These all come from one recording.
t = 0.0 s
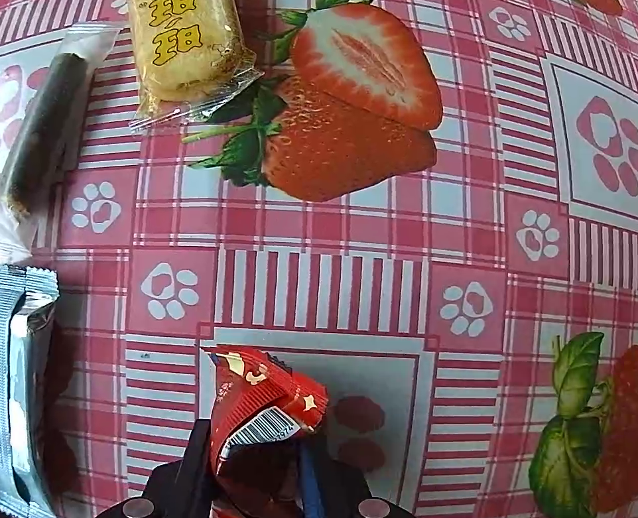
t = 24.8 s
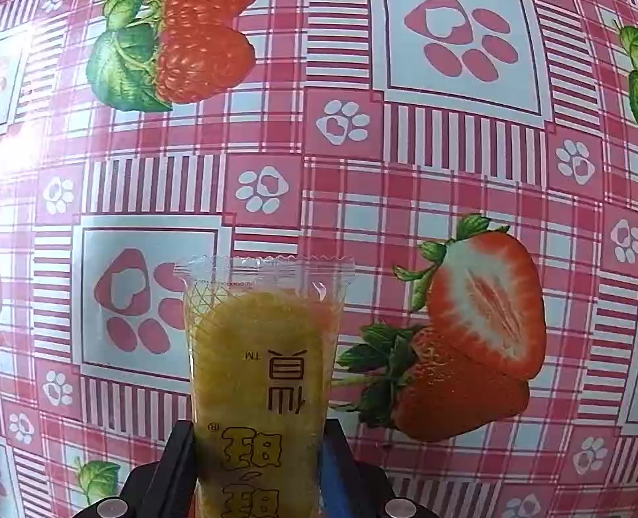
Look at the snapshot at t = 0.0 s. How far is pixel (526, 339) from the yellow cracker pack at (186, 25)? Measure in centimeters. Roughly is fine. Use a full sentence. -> In the real scene, pixel (526, 339) and the yellow cracker pack at (186, 25) are separated by 16 cm, point to point.
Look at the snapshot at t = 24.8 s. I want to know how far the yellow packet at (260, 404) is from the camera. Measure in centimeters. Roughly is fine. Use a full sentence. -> The camera depth at the yellow packet at (260, 404) is 9 cm.
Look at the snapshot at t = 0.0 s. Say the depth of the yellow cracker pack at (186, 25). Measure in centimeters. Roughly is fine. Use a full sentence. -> Along the camera's viewing axis, the yellow cracker pack at (186, 25) is 11 cm out.
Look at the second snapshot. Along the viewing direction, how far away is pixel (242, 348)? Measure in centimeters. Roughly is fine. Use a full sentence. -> Measured from the camera, pixel (242, 348) is 9 cm away.
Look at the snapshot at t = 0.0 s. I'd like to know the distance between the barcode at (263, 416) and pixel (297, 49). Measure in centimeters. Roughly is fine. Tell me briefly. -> Straight-line distance, the barcode at (263, 416) to pixel (297, 49): 12 cm.
